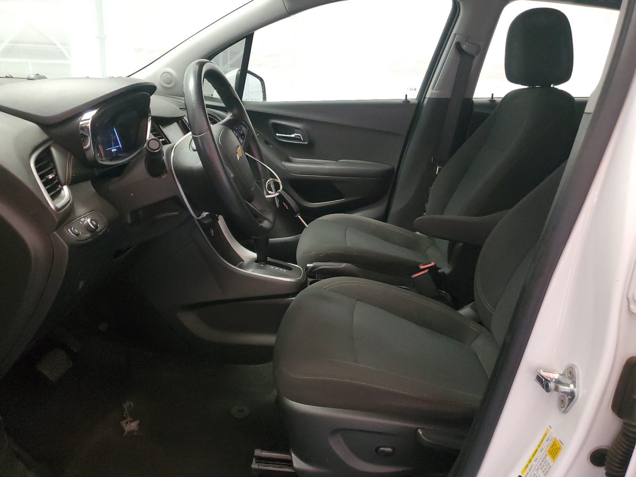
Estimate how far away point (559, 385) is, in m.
0.543
